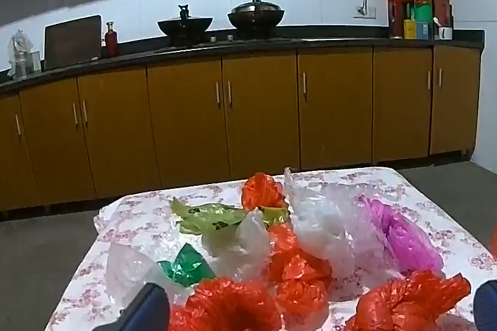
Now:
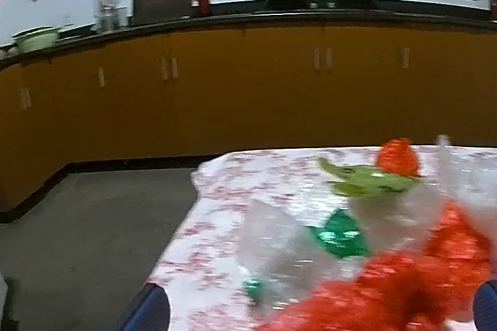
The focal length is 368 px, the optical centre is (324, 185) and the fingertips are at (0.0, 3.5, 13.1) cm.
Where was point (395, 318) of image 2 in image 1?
out of view
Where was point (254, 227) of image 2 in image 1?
[116, 265]
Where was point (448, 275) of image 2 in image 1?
[268, 294]
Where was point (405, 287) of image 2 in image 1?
[227, 307]
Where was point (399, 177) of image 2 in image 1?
[246, 210]
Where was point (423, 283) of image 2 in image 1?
[243, 302]
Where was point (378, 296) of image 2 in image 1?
[203, 315]
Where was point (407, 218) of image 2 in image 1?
[242, 248]
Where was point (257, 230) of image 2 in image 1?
[119, 267]
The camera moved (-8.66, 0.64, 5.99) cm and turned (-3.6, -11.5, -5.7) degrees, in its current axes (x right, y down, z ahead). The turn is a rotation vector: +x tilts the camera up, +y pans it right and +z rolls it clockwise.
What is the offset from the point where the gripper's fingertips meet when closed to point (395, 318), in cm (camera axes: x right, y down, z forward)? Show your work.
Same point in image 1: out of view, so can't triangulate
Depth ~ 24.0 cm
Right of the camera ~ 4.9 cm
Down from the camera ~ 9.2 cm
From the fingertips = (right, down, depth) - fingertips = (4.9, 9.2, 24.0) - (0.0, 3.5, 13.1) = (4.9, 5.7, 10.9) cm
Between the fingers? no
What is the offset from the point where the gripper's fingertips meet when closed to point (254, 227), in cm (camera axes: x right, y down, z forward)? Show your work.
Same point in image 1: (116, 265)
Lens distortion: too large to triangulate
Depth ~ 28.8 cm
Right of the camera = (x - centre x) * depth / focal length = (254 - 324) * 28.8 / 368 = -5.5 cm
Down from the camera = (y - centre y) * depth / focal length = (227 - 185) * 28.8 / 368 = 3.3 cm
From the fingertips = (right, down, depth) - fingertips = (-5.5, 3.3, 28.8) - (0.0, 3.5, 13.1) = (-5.5, -0.2, 15.7) cm
Between the fingers? no
